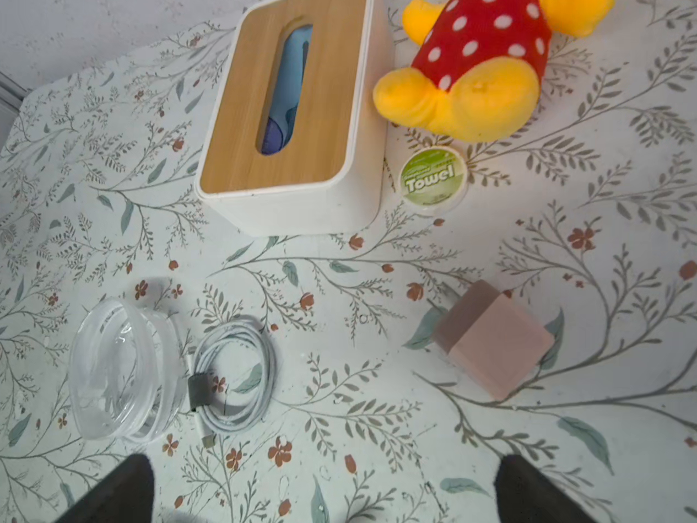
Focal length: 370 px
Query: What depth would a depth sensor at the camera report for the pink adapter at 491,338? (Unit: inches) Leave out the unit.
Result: 7.7
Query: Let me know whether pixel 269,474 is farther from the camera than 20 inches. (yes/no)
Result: no
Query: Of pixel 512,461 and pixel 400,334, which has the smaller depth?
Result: pixel 512,461
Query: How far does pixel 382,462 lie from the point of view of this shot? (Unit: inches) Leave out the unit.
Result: 8.5
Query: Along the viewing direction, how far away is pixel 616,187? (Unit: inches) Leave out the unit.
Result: 8.9
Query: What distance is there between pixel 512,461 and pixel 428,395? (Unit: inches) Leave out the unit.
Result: 5.1
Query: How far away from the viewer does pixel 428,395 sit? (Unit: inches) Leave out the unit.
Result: 8.7
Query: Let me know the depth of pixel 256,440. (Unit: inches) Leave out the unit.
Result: 9.7
